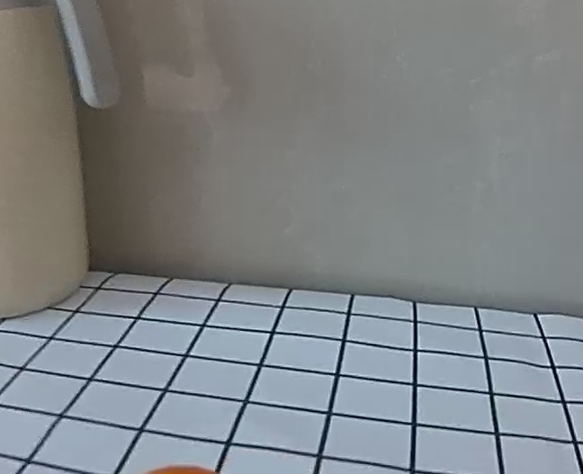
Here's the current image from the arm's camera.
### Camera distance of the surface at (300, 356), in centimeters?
41.8cm

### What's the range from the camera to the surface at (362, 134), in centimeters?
48.3cm

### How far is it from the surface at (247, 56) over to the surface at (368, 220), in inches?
5.9in

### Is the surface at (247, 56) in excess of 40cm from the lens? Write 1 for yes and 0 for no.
1

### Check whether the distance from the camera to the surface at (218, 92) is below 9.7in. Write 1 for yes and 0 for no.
0

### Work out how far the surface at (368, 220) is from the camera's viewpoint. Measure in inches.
19.8in

